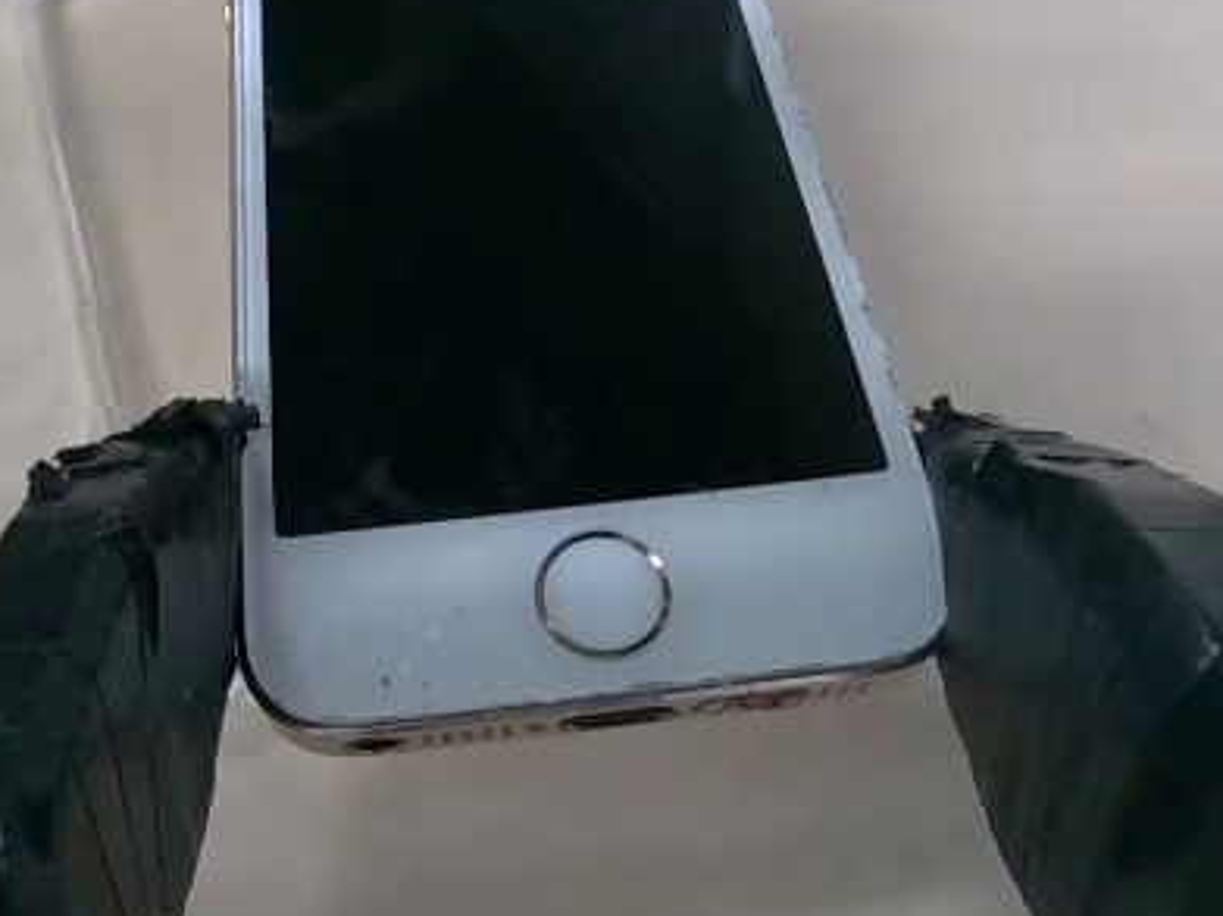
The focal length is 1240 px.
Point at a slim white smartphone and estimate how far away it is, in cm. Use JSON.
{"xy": [580, 467], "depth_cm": 9.9}
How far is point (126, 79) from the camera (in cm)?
17.2
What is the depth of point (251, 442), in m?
0.101
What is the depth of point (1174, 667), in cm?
6.3
